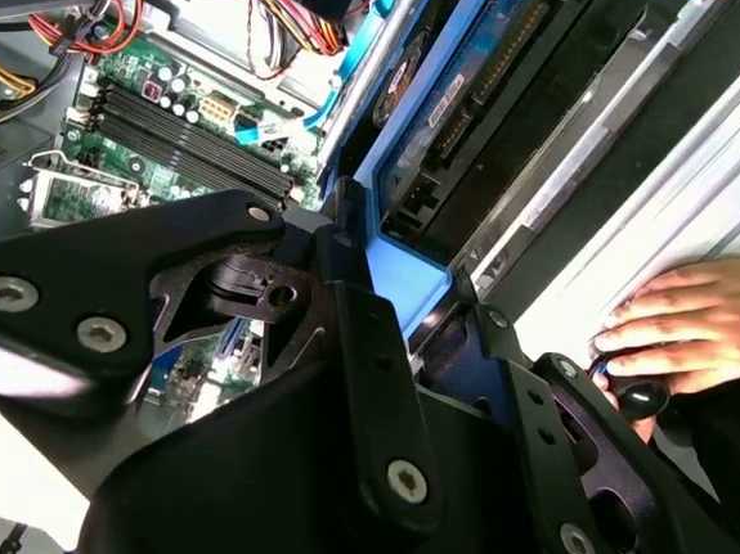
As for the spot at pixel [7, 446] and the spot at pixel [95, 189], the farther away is the spot at pixel [95, 189].
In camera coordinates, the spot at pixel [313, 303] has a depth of 10.2 cm.
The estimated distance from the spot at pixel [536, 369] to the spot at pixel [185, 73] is 28.4 cm.
